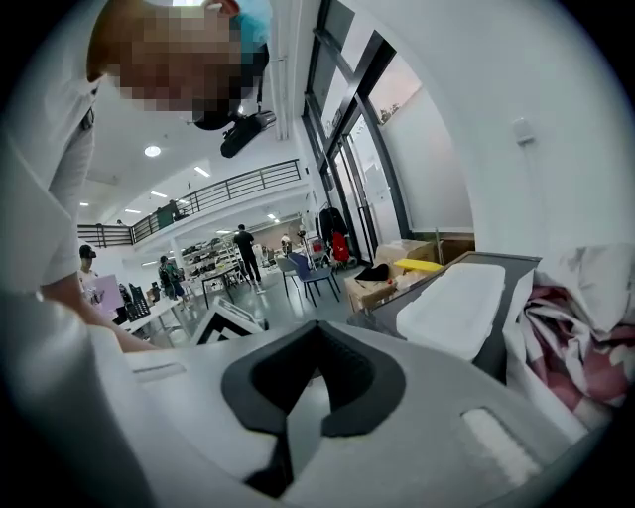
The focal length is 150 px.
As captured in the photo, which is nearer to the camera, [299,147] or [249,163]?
[299,147]

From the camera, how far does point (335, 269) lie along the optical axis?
327.0cm

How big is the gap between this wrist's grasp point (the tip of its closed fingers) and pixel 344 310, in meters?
1.822

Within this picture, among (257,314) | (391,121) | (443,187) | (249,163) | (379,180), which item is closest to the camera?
(443,187)

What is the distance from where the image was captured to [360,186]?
7.221ft

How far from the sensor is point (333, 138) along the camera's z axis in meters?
2.282

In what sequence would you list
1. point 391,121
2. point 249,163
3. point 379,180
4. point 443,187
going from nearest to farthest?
1. point 443,187
2. point 391,121
3. point 379,180
4. point 249,163

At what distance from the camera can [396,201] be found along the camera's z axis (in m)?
1.512

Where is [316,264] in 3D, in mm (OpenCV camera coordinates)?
(-40, 391, 3853)

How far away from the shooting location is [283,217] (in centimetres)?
527.0

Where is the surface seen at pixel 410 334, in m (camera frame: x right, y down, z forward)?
(0.080, 0.074, 0.107)

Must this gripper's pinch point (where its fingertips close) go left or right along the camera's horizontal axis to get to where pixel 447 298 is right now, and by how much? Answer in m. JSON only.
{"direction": "right", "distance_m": 0.145}

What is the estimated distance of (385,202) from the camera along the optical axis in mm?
1775

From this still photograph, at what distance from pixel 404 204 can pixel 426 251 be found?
644mm

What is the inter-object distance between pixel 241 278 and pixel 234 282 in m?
0.266

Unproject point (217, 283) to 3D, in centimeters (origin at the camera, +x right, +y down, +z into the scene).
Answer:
(-313.4, 107.0, 416.5)

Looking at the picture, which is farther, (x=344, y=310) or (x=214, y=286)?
(x=214, y=286)

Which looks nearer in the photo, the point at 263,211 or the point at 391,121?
the point at 391,121

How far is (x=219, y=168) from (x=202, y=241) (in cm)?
275.5

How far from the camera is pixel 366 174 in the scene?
6.438 ft

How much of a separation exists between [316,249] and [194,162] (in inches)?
215.58

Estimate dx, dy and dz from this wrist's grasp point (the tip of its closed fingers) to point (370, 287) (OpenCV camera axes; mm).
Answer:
(435, 254, 1050)

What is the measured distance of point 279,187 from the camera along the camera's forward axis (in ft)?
15.085

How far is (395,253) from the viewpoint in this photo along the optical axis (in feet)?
3.989

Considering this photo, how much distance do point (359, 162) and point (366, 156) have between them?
21.5cm

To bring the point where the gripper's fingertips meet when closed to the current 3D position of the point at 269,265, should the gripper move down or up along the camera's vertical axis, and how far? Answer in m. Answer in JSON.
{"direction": "down", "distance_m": 0.508}

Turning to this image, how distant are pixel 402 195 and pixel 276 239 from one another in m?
4.509
